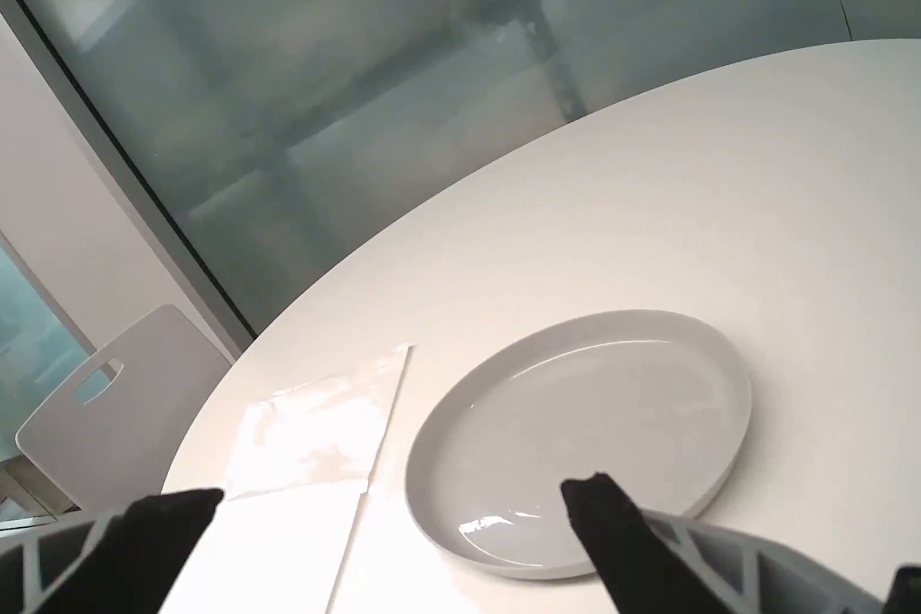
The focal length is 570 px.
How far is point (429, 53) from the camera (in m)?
0.96
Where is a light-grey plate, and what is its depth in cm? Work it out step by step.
Location: (634, 395)
Endpoints: (421, 528), (738, 356)
Apparent size = √((738 − 421)² + (528 − 356)²) = 361 px
Physical size ≈ 18.1 cm
Depth = focal length × physical size ÷ apparent size = 570 × 18.1 ÷ 361 = 28.6 cm
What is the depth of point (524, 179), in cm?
74.0
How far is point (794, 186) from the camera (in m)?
0.38
